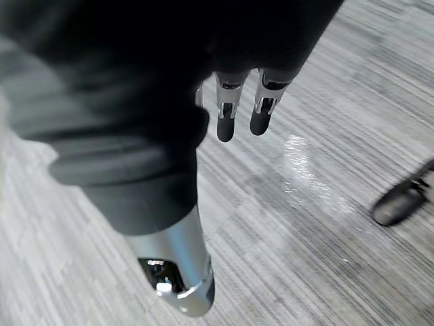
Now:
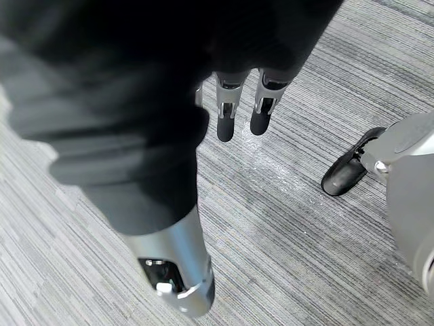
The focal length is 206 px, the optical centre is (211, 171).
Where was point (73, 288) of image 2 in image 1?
[99, 273]
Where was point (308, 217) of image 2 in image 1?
[351, 244]
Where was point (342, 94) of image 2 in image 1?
[404, 117]
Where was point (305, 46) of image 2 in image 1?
on the gripper
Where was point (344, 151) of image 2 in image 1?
[400, 179]
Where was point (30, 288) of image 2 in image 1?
[59, 266]
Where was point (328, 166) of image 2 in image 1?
[380, 192]
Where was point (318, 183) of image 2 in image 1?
[367, 210]
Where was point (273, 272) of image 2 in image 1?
[303, 296]
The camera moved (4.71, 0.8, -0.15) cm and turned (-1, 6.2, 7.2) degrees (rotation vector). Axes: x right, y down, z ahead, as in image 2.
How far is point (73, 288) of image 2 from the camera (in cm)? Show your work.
Same point in image 1: (99, 273)
Lens distortion: small
With the camera's turn undone = (99, 273) rotated by (1, -6.2, -7.2) degrees = (84, 290)
Disparity in x = 84 - 73 = 11 px
Pixels from centre = 84 - 211 = -127 px
Depth = (focal length · move right - pixels from centre · move ahead) / disparity = (206 · 4.71 - (-127) · (-0.15)) / 11 = (970.26 - 19.05) / 11 = 951.21 / 11 = 86.5 cm
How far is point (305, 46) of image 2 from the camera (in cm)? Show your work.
Same point in image 1: it moves with the camera, so can't triangulate
Estimated depth ≈ 7.3 cm
